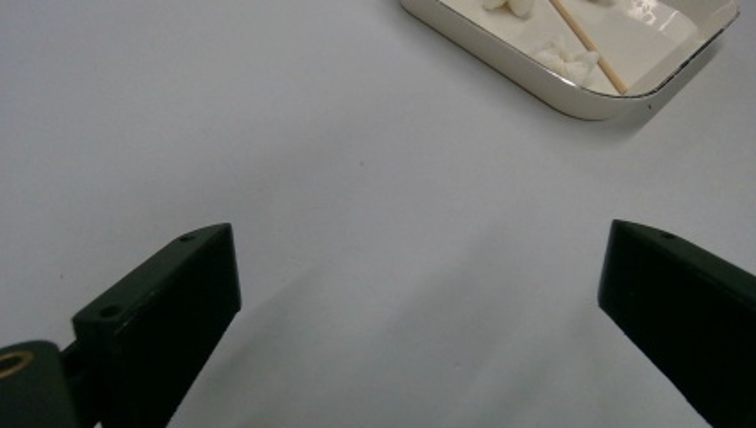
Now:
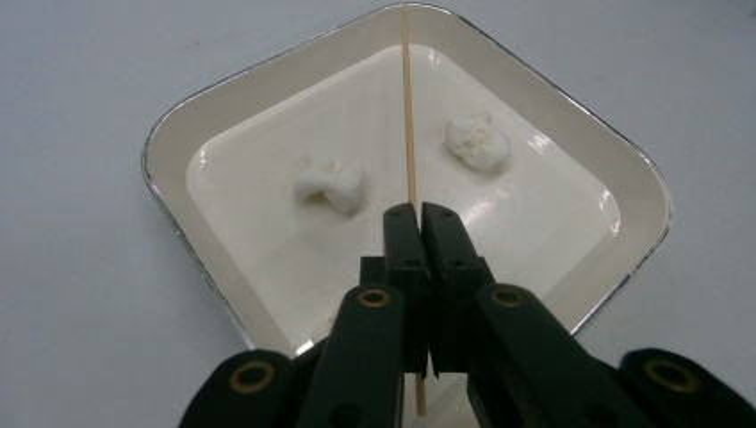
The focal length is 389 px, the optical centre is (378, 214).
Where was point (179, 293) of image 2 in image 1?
[425, 55]
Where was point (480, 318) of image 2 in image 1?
on the gripper
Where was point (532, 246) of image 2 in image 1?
[644, 40]
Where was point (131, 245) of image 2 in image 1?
[380, 32]
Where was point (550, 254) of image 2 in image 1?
[656, 44]
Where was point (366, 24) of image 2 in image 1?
out of view
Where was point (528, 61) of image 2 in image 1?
out of view
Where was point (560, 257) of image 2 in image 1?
[664, 46]
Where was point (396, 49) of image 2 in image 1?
out of view
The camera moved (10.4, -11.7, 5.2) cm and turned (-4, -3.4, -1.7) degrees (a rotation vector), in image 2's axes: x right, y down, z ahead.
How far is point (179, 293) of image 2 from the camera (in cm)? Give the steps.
Same point in image 1: (425, 55)
Lens distortion: small
Without the rotation = (425, 55) rotated by (4, 3.4, 1.7) degrees = (456, 22)
Disparity in x = 456 - 179 = 277 px
Pixels from centre = 456 - 378 = 78 px
Depth = (focal length * move right - pixels from centre * move ahead) / disparity = (389 * 10.4 - 78 * 5.2) / 277 = (4045.6 - 405.6) / 277 = 3640 / 277 = 13.1 cm
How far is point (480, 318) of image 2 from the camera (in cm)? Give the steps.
Same point in image 1: it moves with the camera, so can't triangulate
Estimated depth ≈ 6.8 cm
